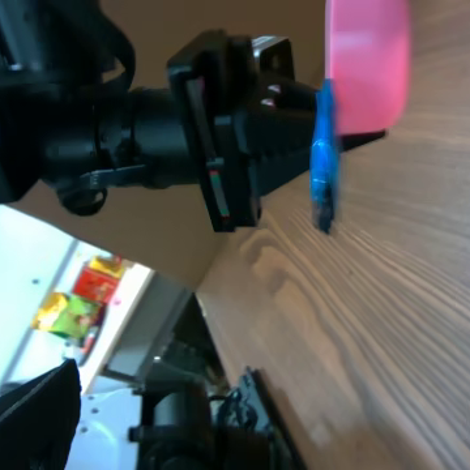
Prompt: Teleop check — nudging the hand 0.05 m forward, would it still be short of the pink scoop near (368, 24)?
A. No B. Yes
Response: B. Yes

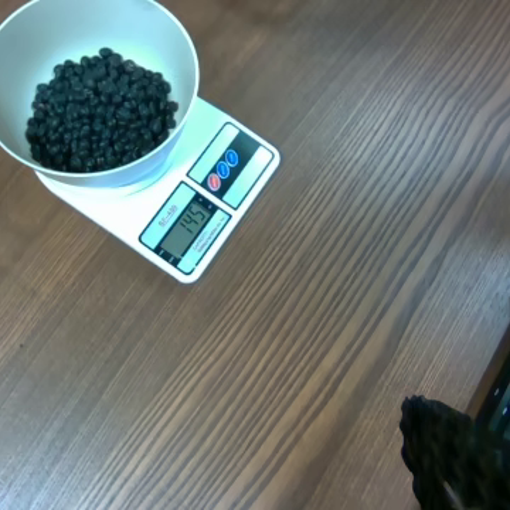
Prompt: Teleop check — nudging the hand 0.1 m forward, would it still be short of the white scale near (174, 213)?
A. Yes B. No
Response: A. Yes

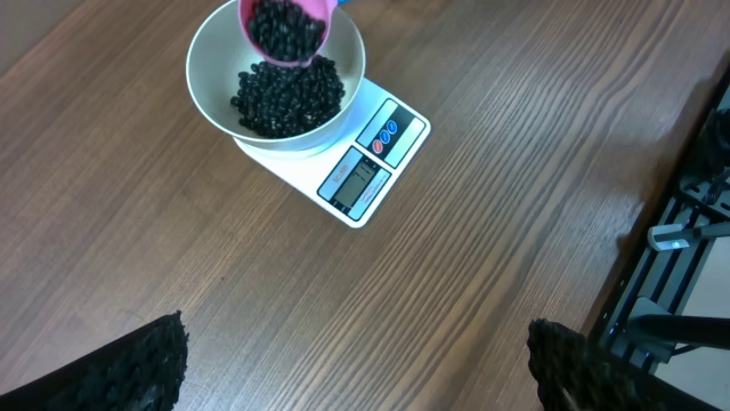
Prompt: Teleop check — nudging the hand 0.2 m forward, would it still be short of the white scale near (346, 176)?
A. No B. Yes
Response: B. Yes

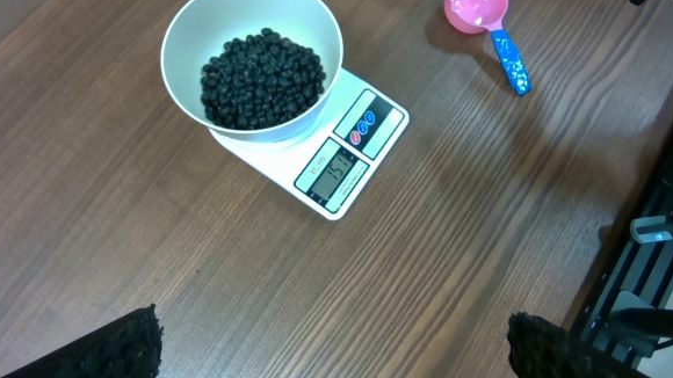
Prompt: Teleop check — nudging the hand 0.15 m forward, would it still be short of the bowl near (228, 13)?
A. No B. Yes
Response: B. Yes

